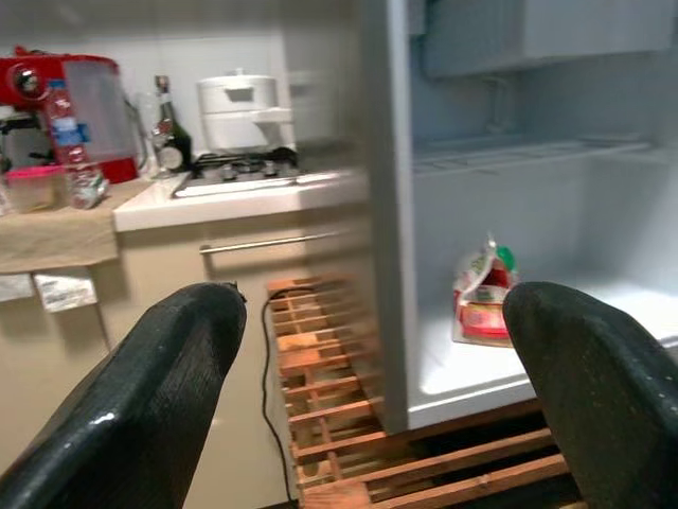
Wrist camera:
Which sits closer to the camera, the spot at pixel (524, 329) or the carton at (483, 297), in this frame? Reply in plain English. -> Going with the spot at pixel (524, 329).
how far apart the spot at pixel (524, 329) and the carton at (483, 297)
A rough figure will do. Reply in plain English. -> The distance is about 383 millimeters.
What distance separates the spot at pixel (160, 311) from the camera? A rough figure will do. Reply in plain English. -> It's about 78 millimeters away.
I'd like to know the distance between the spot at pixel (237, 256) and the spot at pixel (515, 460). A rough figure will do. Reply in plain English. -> My estimate is 552 millimeters.
